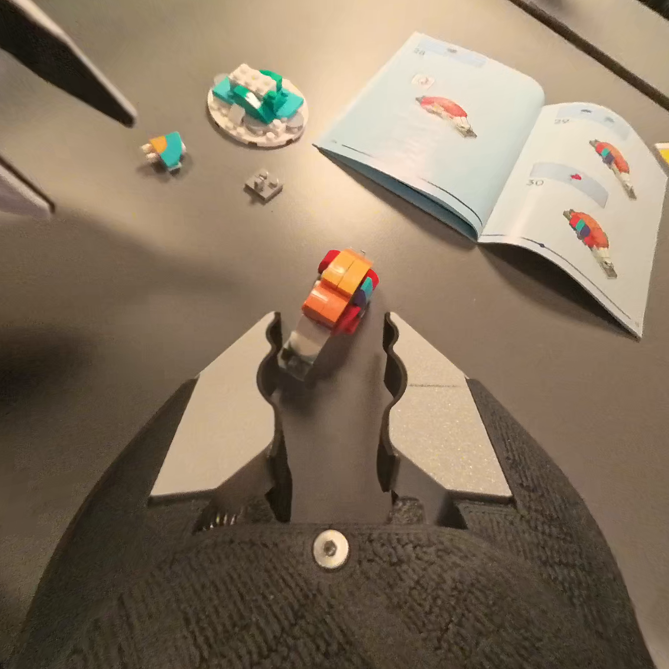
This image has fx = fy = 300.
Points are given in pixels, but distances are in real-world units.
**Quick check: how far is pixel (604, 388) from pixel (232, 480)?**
roughly 214 millimeters

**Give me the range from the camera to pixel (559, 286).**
The camera is 198 millimeters from pixel (559, 286).

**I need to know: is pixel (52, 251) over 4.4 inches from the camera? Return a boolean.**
true

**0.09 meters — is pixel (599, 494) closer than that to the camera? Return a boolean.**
false

